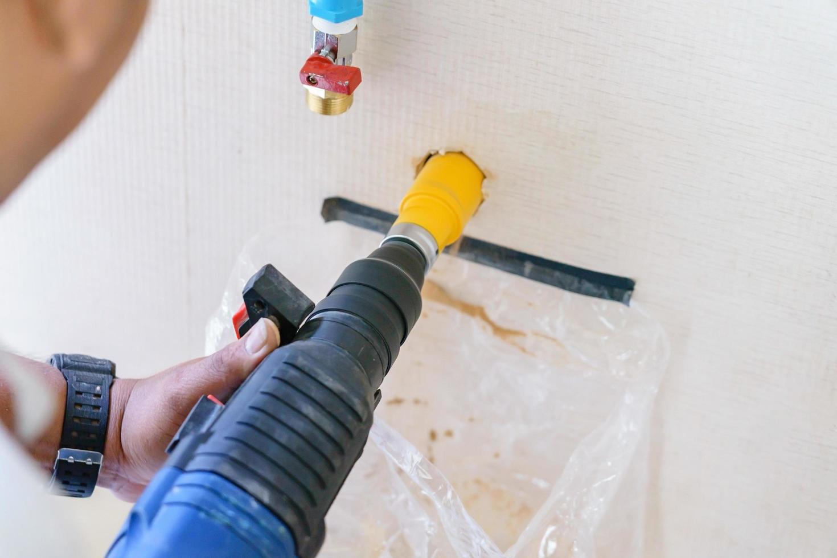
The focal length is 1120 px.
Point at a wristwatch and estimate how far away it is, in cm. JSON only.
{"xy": [83, 422], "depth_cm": 59.9}
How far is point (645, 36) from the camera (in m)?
0.566
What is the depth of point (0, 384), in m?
0.569
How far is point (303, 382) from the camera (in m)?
0.468
